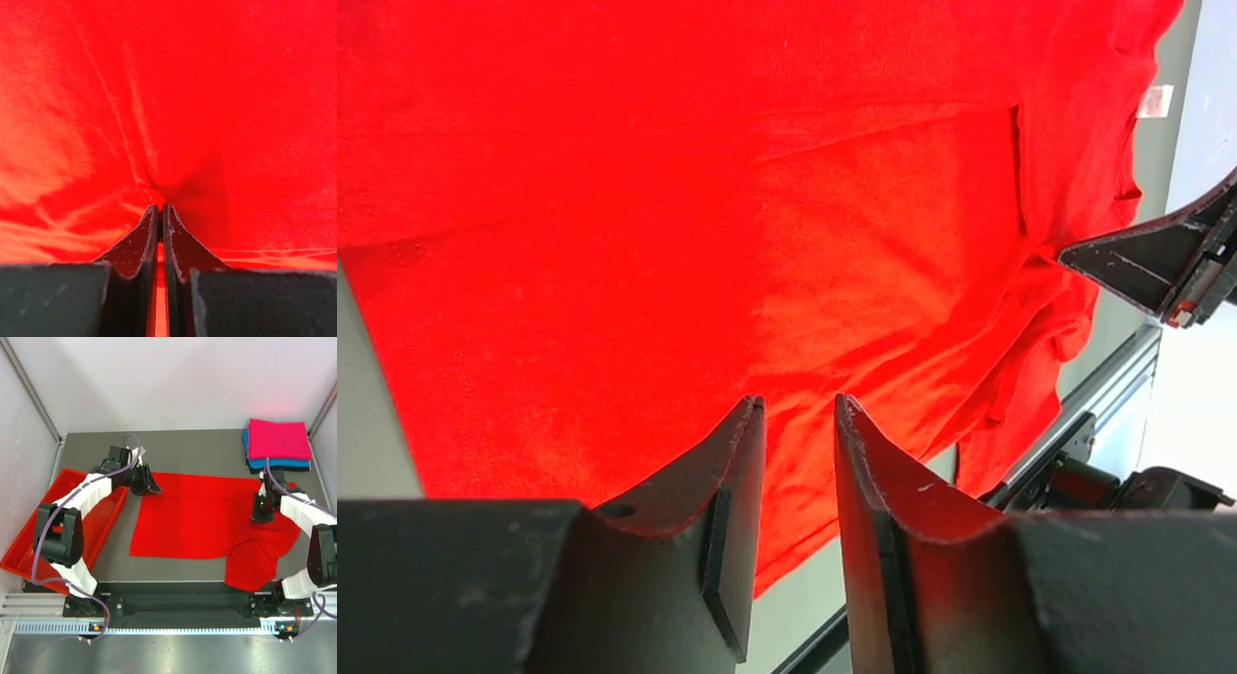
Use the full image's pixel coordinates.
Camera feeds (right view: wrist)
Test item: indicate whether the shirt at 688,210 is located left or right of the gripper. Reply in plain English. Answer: To line up with the shirt at 688,210, the gripper must shift left.
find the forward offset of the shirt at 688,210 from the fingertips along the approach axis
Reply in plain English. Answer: Looking down the gripper's axis, the fingertips are behind the shirt at 688,210 by 11.1 centimeters.
